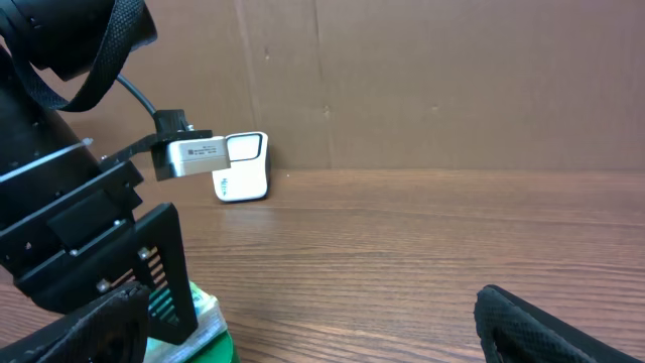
Prompt: How much should the claw move across and up or down to aim at the spot at x=202, y=156? Answer in cm.
Response: 7.3 cm to the left and 0.1 cm up.

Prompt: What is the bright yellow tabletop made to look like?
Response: It's brown, not yellow, with a wood grain look.

Prompt: Is the gripper going to be short of the spot at x=202, y=156 even after moving 6.4 cm in the direction it points? Answer yes or no.
Response: yes

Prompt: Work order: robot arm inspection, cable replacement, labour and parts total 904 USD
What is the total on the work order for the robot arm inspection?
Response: 904 USD

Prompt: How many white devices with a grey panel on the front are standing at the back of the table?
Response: There is one.

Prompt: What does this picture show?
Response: A black robotic arm reaches in from the left over a green and white item on a brown wood-grain table, with a small device standing near the back wall.

